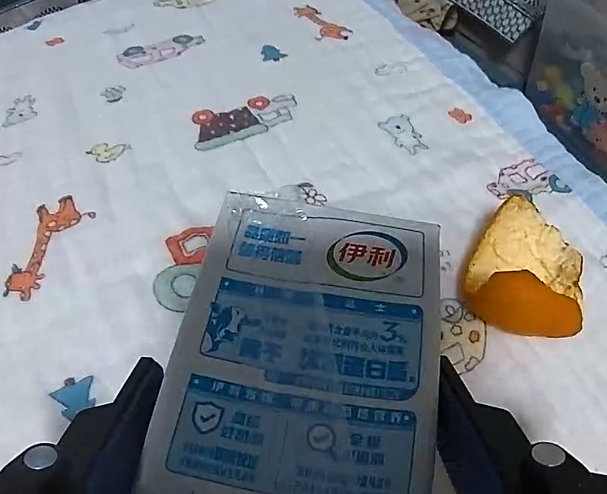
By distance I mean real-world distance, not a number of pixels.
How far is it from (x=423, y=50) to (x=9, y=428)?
0.30 metres

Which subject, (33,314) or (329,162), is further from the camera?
(329,162)

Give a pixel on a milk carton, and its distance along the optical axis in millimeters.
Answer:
[307, 397], 99 millimeters

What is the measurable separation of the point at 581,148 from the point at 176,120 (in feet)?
2.46

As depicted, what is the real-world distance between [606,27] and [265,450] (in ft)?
2.48

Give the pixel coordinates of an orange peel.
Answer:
(524,270)

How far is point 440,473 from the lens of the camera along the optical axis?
0.421ft

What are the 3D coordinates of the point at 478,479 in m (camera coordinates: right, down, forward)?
(0.034, 0.045, 0.078)

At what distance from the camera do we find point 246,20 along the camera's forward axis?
0.932ft

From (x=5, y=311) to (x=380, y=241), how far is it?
0.444 feet

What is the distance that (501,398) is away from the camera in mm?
145

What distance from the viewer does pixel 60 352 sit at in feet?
0.46

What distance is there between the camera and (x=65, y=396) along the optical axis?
133mm

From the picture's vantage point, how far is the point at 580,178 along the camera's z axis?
8.54 inches

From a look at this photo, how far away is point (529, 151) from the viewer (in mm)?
225

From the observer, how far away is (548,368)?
0.501 ft

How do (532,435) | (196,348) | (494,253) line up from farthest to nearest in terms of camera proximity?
(494,253)
(532,435)
(196,348)

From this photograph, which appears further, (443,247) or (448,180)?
(448,180)

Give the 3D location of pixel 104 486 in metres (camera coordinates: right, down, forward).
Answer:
(-0.036, 0.044, 0.073)
